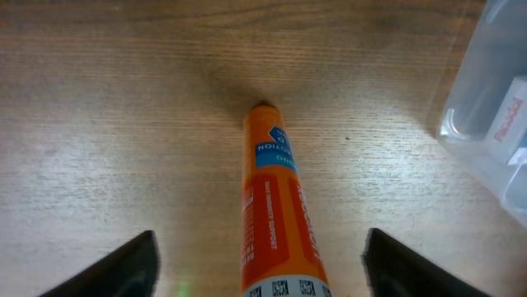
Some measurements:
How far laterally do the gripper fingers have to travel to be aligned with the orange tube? It's 0.004 m to the right.
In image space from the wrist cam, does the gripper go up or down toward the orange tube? Shift up.
